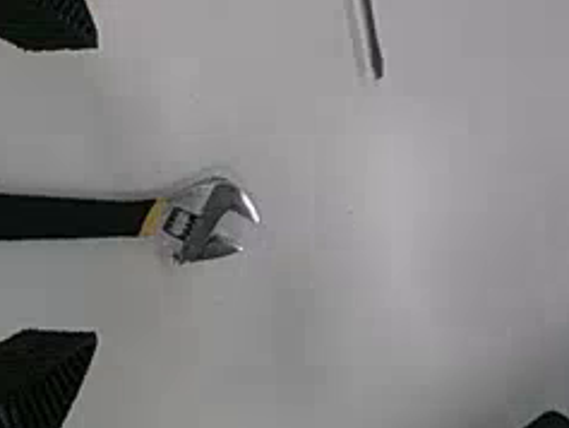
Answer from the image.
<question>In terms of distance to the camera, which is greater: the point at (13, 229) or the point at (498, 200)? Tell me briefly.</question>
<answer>The point at (498, 200), by depth.</answer>
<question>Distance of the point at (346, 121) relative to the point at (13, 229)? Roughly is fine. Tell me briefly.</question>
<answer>Roughly 202mm in a straight line.</answer>
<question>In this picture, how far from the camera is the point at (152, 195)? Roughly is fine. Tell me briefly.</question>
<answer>Around 287mm.</answer>
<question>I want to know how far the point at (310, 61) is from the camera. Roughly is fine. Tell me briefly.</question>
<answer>Looks like 311mm.</answer>
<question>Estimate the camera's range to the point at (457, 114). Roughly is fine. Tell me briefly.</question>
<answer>It's roughly 379mm from the lens.</answer>
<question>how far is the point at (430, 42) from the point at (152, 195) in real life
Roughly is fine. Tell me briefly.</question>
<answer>About 213mm, straight-line.</answer>
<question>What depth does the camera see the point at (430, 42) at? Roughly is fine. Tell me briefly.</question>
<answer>That's 350mm.</answer>
